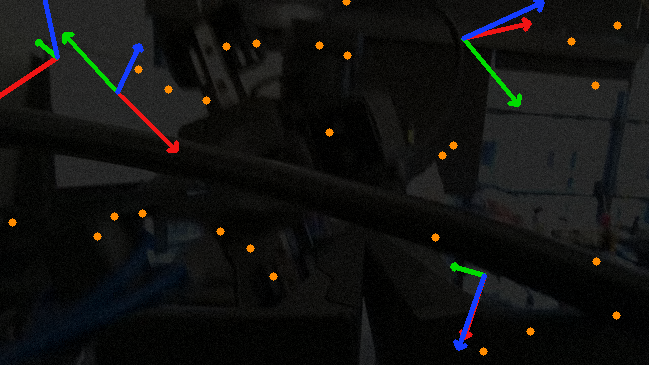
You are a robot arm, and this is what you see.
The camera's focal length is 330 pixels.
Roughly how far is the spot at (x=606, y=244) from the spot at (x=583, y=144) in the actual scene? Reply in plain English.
Straight line: 204 cm.
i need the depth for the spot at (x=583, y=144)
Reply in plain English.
345 cm.
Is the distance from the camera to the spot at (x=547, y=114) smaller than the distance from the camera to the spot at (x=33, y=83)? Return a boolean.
False
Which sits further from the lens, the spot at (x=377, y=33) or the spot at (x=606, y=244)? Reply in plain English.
The spot at (x=377, y=33), it's more distant.
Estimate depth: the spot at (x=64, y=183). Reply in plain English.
Estimated at 206 cm.
